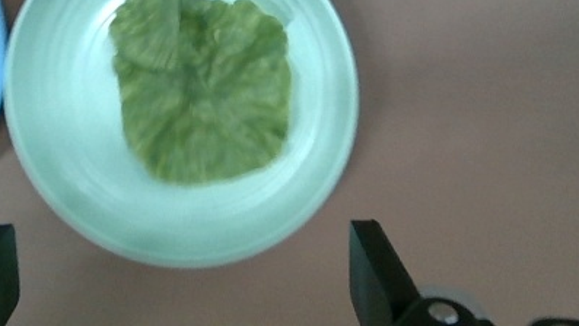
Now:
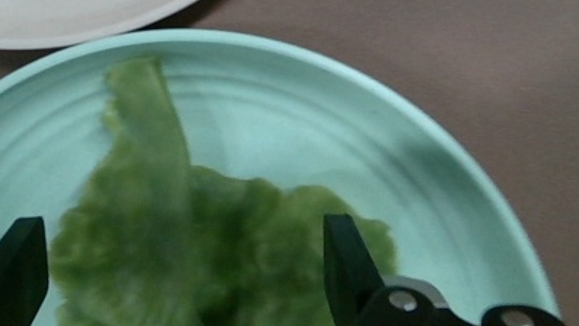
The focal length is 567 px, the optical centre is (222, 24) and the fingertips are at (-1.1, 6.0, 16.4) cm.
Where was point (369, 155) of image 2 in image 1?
out of view
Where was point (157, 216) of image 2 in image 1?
[164, 14]
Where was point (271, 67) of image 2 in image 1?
out of view
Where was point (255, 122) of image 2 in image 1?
out of view
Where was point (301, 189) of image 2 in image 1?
[237, 2]
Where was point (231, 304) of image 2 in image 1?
[199, 61]
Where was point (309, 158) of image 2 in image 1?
out of view
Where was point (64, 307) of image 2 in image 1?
[116, 56]
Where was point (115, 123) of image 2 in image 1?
out of view
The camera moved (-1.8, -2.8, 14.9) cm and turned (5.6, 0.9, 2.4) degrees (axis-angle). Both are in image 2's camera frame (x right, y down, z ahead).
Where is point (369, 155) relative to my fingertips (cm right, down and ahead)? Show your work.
Match in image 1: out of view, so can't triangulate
Depth ≈ 15.2 cm
Right of the camera = (x - centre x) * depth / focal length = (369 - 222) * 15.2 / 567 = 3.9 cm
Down from the camera = (y - centre y) * depth / focal length = (155 - 24) * 15.2 / 567 = 3.5 cm
Offset = (right, down, depth) - fingertips = (3.9, 3.5, 15.2) - (-1.1, 6.0, 16.4) = (5.0, -2.5, -1.2) cm
Is that point where the fingertips would close? no
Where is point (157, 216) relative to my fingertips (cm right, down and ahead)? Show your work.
Match in image 1: (164, 14)
Lens distortion: small
Corrected for the turn = (164, 14) rotated by (-5.6, -0.9, -2.4) degrees = (156, 72)
Disparity in y = 72 - 216 = -144 px
Pixels from centre = 72 - 24 = 48 px
Depth = (focal length * move down - pixels from centre * move ahead) / disparity = (567 * (-2.8) - 48 * 14.9) / (-144) = (-1587.6 - 715.2) / (-144) = -2302.8 / (-144) = 16.0 cm
Right of the camera = (x - centre x) * depth / focal length = (157 - 222) * 16.0 / 567 = -1.8 cm
Down from the camera = (y - centre y) * depth / focal length = (216 - 24) * 16.0 / 567 = 5.4 cm
Offset = (right, down, depth) - fingertips = (-1.8, 5.4, 16.0) - (-1.1, 6.0, 16.4) = (-0.7, -0.6, -0.4) cm
Is that point where the fingertips would close? yes
